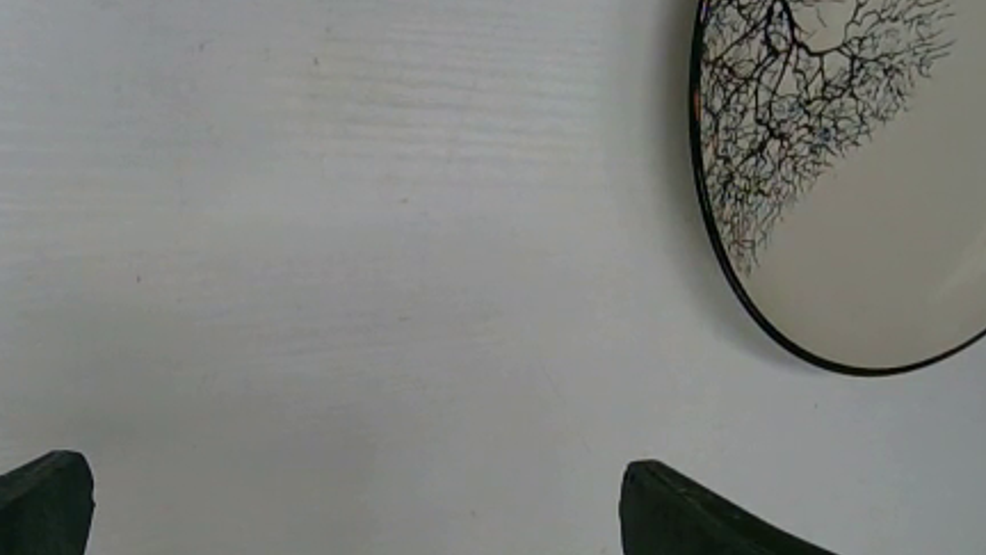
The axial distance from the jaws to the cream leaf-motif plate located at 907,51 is 8 in.
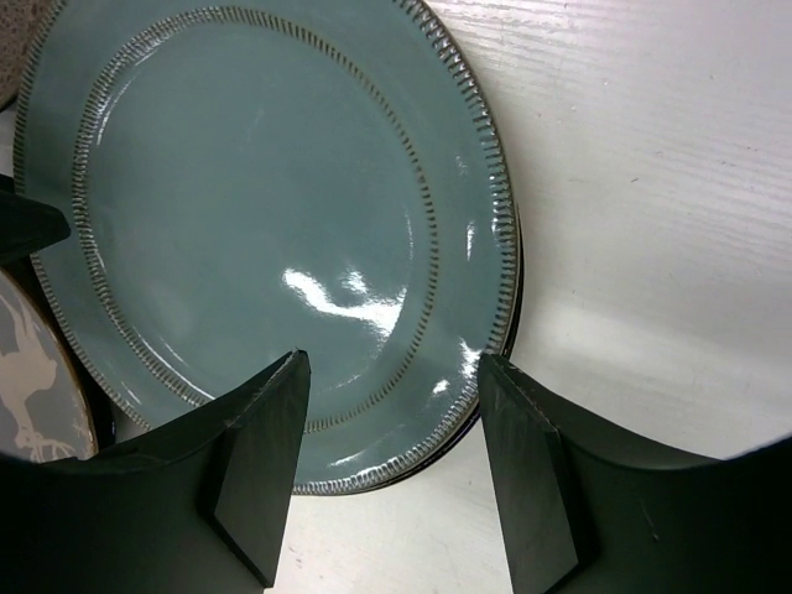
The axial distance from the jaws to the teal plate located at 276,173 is 3 in.
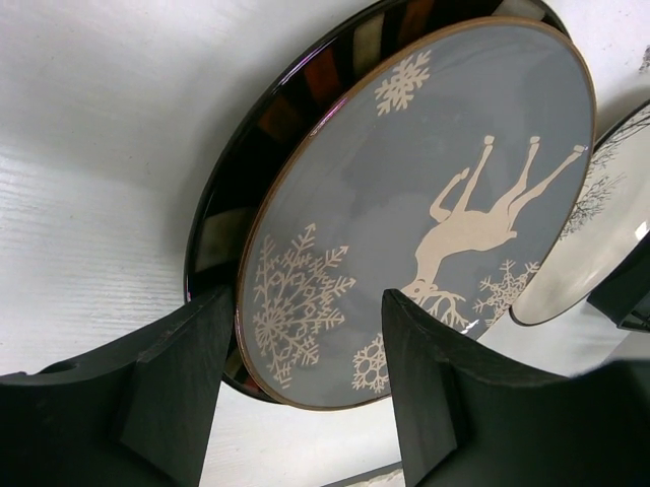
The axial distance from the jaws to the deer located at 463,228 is 3 in.
